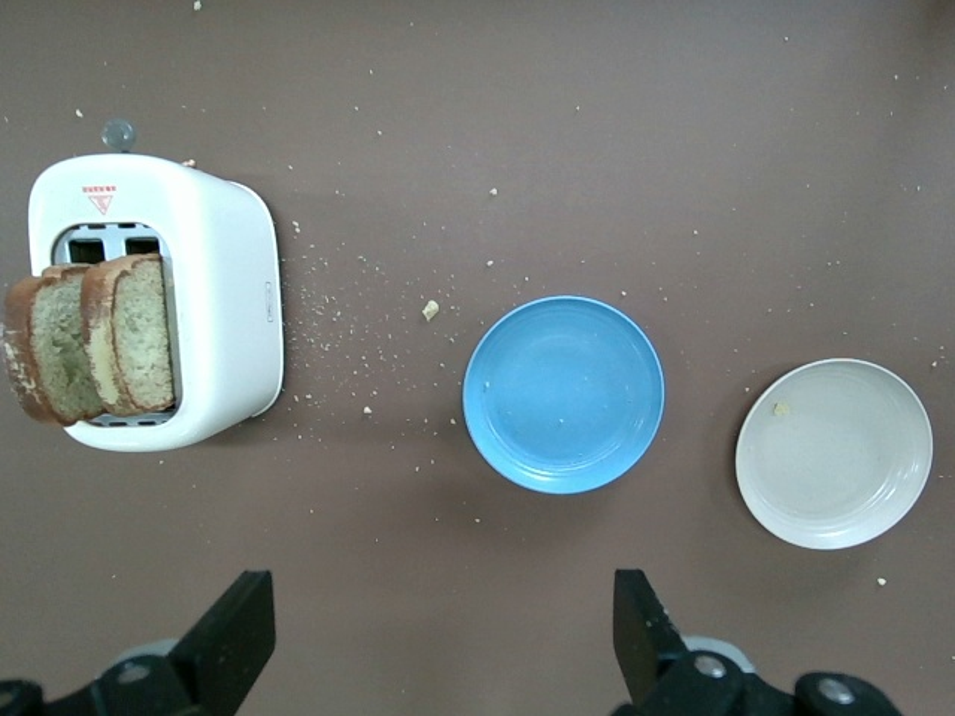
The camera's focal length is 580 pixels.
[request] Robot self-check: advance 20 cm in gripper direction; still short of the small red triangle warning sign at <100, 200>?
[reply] yes
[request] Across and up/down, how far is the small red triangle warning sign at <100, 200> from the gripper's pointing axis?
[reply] 264 mm to the left / 158 mm up
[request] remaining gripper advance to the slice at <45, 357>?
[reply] 207 mm
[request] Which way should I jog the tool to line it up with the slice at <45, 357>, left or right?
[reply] left
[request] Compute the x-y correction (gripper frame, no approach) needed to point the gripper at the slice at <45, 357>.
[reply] 269 mm to the left / 49 mm up
